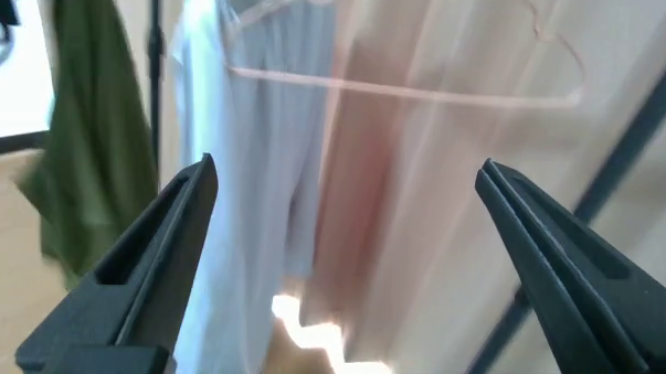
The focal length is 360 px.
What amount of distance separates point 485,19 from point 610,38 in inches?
6.54

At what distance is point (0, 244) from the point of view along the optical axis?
3.819ft

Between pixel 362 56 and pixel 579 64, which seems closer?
pixel 579 64

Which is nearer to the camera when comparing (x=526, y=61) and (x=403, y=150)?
(x=526, y=61)

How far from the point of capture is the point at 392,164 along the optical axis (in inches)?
29.96

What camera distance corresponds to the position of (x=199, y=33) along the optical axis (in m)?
0.431

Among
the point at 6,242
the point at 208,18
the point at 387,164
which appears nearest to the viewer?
the point at 208,18

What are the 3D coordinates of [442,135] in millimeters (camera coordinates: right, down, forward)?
(204, -96, 672)

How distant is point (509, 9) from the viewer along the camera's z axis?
53.7 cm

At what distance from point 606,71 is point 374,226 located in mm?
512

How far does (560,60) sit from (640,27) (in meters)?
0.089

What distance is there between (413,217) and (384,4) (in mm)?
422

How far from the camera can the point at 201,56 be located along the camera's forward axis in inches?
17.42

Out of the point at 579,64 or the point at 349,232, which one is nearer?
the point at 579,64

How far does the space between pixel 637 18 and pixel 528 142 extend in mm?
207

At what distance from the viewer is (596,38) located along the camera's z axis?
1.614 feet

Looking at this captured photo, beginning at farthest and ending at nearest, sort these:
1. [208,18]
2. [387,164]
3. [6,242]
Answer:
[6,242] → [387,164] → [208,18]

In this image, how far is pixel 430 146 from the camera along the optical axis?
2.277 ft

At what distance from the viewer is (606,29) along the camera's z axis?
0.482 m

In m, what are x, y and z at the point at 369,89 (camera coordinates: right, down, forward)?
(0.074, -0.196, 0.730)

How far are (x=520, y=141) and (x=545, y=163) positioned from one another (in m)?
0.053

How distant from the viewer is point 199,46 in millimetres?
437

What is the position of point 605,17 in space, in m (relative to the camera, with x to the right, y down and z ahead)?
(0.361, -0.225, 0.478)
